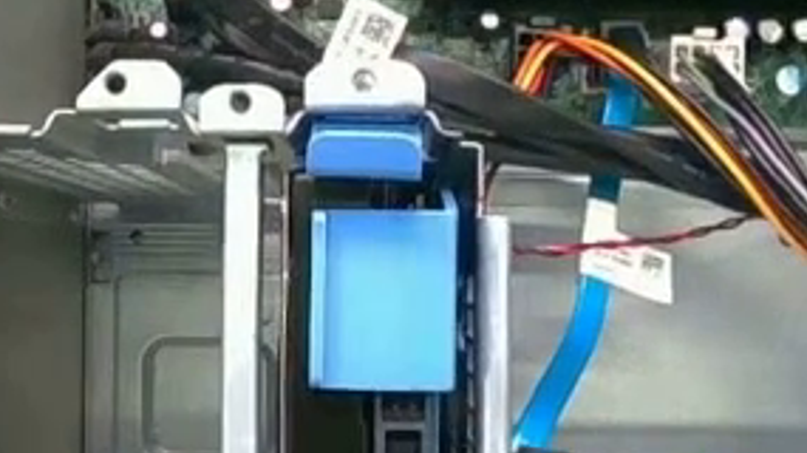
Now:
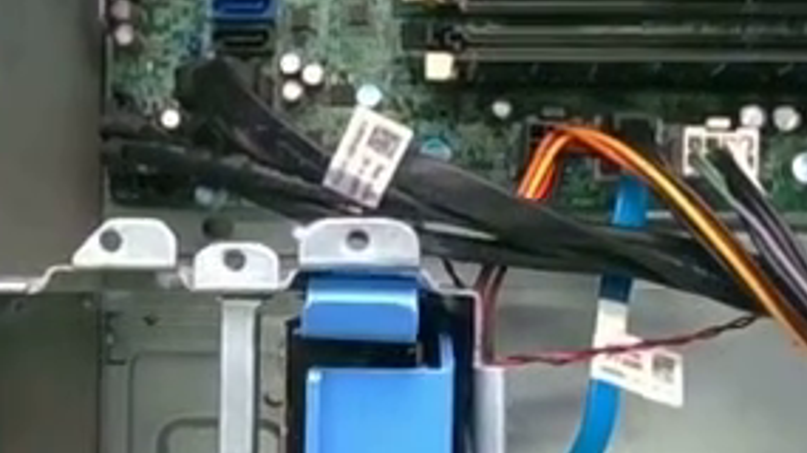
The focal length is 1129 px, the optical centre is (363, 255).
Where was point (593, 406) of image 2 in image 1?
[583, 301]
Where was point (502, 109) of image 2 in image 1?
[491, 20]
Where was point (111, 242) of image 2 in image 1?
[115, 83]
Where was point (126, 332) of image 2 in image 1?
[110, 251]
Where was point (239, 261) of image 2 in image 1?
[244, 104]
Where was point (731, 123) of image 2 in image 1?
[717, 32]
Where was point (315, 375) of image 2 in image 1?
[320, 215]
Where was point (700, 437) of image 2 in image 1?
[685, 353]
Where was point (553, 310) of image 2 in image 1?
[540, 227]
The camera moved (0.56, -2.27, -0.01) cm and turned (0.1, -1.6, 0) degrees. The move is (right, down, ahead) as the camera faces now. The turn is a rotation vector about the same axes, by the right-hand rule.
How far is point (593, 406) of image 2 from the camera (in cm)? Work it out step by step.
Same point in image 1: (583, 301)
Lens distortion: small
Without the rotation = (583, 301) rotated by (-0.1, 1.6, 0) degrees = (616, 303)
Parallax in y = 303 - 406 = -103 px
Pixels from centre = 303 - 255 = 48 px
Depth = (focal length · move down - pixels from centre · move ahead) / parallax = (1129 · (-2.27) - 48 · (-0.01)) / (-103) = (-2562.83 - (-0.48)) / (-103) = -2562.35 / (-103) = 24.9 cm
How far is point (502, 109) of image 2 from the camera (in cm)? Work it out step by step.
Same point in image 1: (491, 20)
Lens distortion: small
Without the rotation = (491, 20) rotated by (-0.1, 1.6, 0) degrees = (523, 21)
Parallax in y = 21 - 109 = -88 px
Pixels from centre = 21 - 255 = -234 px
Depth = (focal length · move down - pixels from centre · move ahead) / parallax = (1129 · (-2.27) - (-234) · (-0.01)) / (-88) = (-2562.83 - 2.34) / (-88) = -2565.17 / (-88) = 29.1 cm
